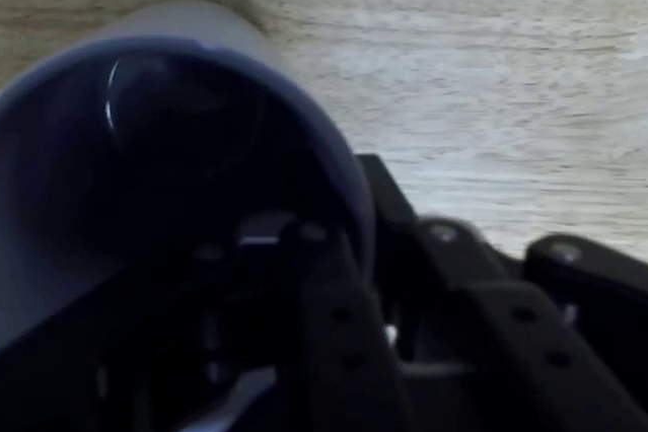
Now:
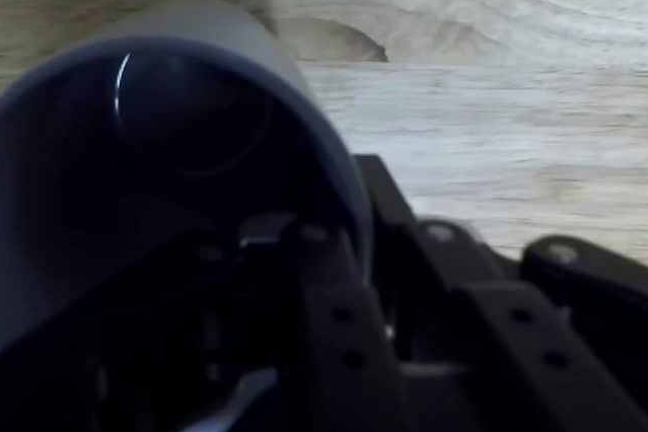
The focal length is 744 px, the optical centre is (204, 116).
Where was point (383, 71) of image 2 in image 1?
out of view
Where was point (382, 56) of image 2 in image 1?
out of view
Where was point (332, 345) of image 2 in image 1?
on the gripper
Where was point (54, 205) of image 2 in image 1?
moved
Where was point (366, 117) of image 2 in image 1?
out of view
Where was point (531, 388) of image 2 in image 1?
on the gripper
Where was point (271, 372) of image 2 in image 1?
on the gripper
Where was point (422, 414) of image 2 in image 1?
on the gripper
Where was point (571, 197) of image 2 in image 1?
out of view
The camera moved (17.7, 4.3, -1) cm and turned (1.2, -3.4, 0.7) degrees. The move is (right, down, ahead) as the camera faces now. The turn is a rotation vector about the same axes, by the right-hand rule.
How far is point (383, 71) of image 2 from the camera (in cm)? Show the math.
Match in image 1: out of view, so can't triangulate
Estimated depth ≈ 27.4 cm
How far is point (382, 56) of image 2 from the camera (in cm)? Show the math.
Match in image 1: out of view, so can't triangulate
Estimated depth ≈ 27.3 cm
